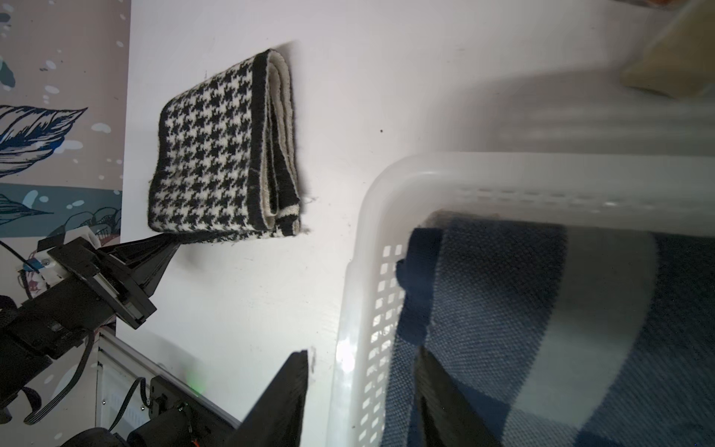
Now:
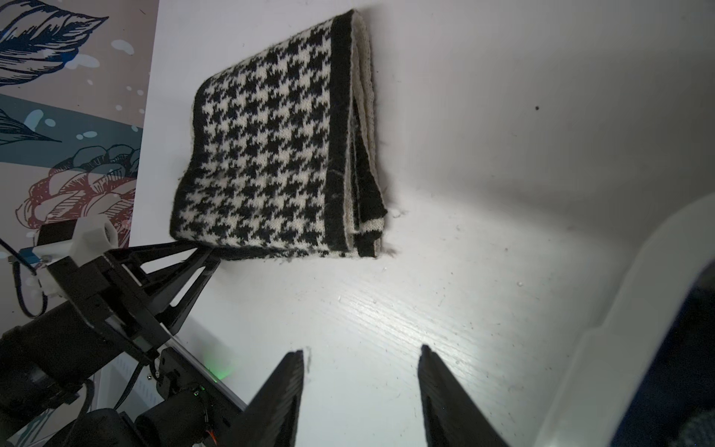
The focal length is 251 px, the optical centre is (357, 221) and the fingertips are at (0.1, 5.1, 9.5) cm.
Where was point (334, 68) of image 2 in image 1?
[254, 93]
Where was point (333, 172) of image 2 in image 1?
[252, 170]
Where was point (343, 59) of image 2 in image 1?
[259, 86]
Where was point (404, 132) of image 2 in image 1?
[311, 137]
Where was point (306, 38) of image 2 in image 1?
[237, 70]
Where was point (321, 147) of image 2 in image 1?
[246, 152]
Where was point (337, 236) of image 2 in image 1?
[256, 218]
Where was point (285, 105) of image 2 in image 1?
[223, 120]
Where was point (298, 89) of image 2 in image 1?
[231, 108]
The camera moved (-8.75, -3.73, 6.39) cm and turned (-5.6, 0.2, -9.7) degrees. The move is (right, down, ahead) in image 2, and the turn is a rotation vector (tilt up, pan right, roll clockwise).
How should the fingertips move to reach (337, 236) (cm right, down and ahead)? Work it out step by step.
In image 1: (256, 218)
Lens distortion: small
Without the rotation = (256, 218) rotated by (5.6, -0.2, 9.7) degrees = (258, 176)
Disparity in x = 258 - 337 = -79 px
Pixels from centre = 258 - 357 = -99 px
Depth = (focal length * move right - pixels from centre * move ahead) / disparity = (251 * (-8.75) - (-99) * 6.39) / (-79) = (-2196.25 - (-632.61)) / (-79) = -1563.64 / (-79) = 19.8 cm
Right of the camera = (x - centre x) * depth / focal length = (337 - 357) * 19.8 / 251 = -1.6 cm
Down from the camera = (y - centre y) * depth / focal length = (236 - 221) * 19.8 / 251 = 1.2 cm
Offset = (right, down, depth) - fingertips = (-1.6, 1.2, 19.8) - (0.1, 5.1, 9.5) = (-1.7, -3.9, 10.3) cm
If I closed now, would that point be between the fingertips? no
